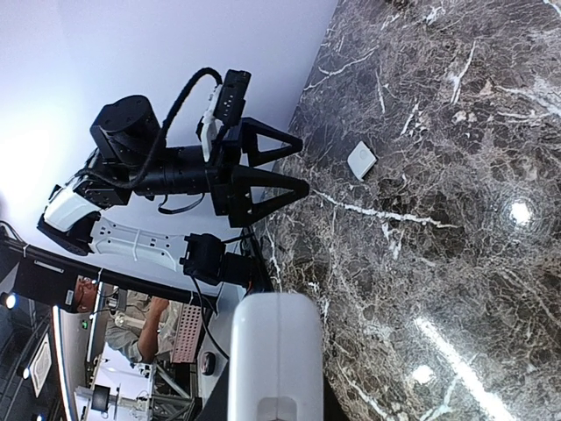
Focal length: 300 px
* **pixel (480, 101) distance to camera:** 199mm
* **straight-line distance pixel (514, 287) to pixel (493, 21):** 231mm
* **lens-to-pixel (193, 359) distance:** 965mm
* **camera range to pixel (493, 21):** 185mm
